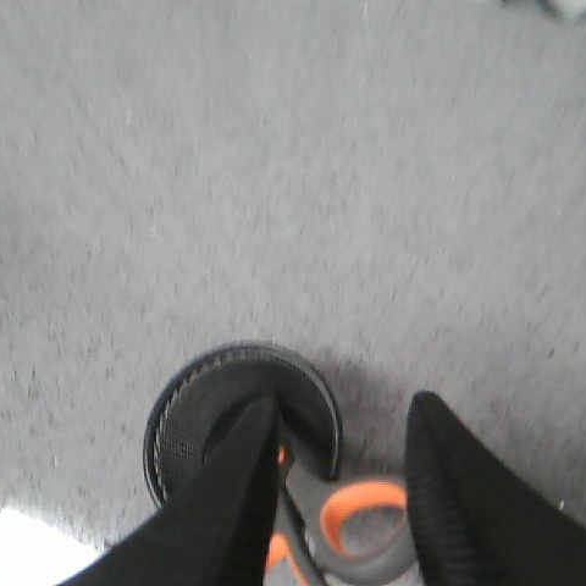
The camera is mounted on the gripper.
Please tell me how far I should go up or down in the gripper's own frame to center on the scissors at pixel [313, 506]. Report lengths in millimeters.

Down 92 mm.

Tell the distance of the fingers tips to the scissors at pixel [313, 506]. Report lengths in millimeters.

Approximately 128 mm.

